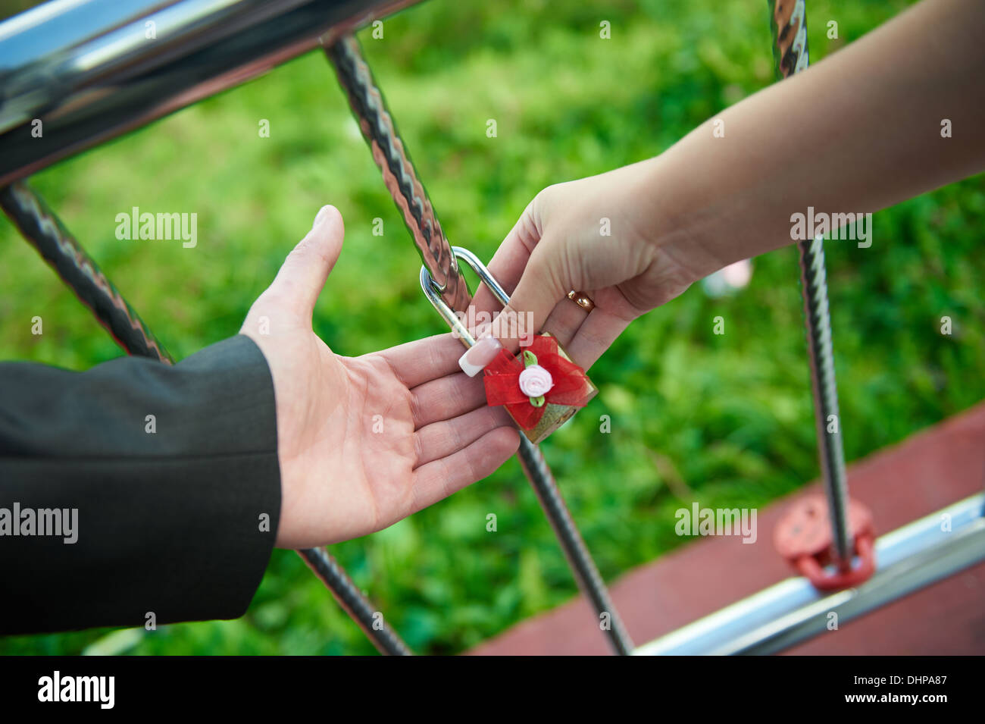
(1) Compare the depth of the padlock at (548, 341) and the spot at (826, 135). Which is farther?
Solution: The padlock at (548, 341).
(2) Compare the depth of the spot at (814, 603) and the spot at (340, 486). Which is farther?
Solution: The spot at (814, 603).
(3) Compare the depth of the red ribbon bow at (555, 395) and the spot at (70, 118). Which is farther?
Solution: The red ribbon bow at (555, 395).
